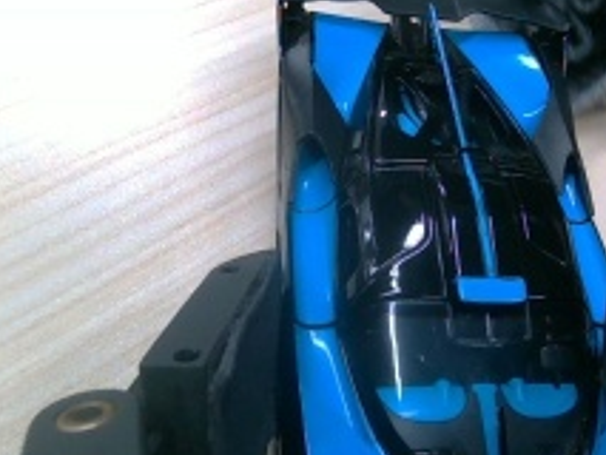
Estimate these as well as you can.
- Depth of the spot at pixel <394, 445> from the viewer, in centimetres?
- Around 7.8 centimetres.
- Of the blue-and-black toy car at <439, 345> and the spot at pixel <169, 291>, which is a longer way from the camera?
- It would be the spot at pixel <169, 291>.
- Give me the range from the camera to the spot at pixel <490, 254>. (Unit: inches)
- It's about 3.5 inches away.
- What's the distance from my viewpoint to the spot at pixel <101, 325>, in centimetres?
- Looks like 12.7 centimetres.
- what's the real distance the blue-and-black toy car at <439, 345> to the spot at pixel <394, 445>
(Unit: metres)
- ~0.015 metres
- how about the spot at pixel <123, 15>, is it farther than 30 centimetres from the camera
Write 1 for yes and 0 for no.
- 0
